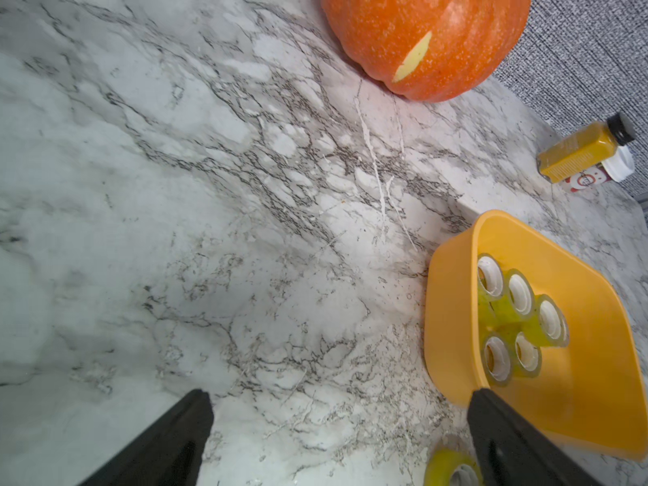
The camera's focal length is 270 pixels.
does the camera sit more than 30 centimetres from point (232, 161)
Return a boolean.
False
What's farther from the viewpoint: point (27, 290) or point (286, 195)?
point (286, 195)
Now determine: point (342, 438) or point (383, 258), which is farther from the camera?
point (383, 258)
